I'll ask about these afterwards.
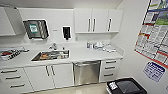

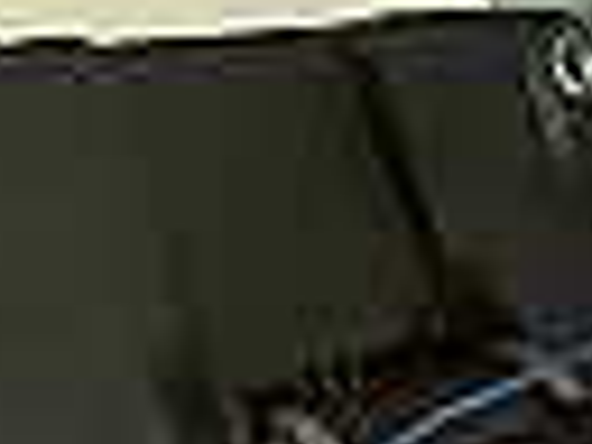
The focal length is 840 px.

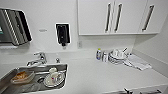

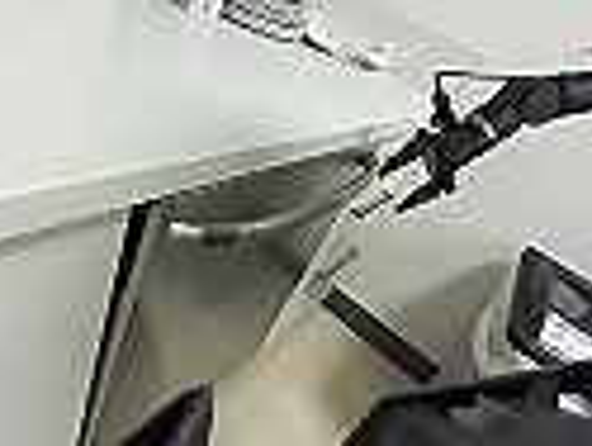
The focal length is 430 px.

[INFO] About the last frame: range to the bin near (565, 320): 895 millimetres
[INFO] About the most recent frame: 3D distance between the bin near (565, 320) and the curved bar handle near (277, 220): 695 millimetres
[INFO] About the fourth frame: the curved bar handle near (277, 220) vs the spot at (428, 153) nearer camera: The curved bar handle near (277, 220)
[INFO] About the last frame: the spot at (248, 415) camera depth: 1254 millimetres
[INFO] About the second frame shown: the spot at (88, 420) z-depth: 442 millimetres
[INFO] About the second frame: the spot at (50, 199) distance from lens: 465 millimetres
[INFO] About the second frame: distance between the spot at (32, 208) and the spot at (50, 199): 12 millimetres
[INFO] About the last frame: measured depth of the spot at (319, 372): 1491 millimetres
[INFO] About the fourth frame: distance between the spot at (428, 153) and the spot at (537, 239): 803 millimetres
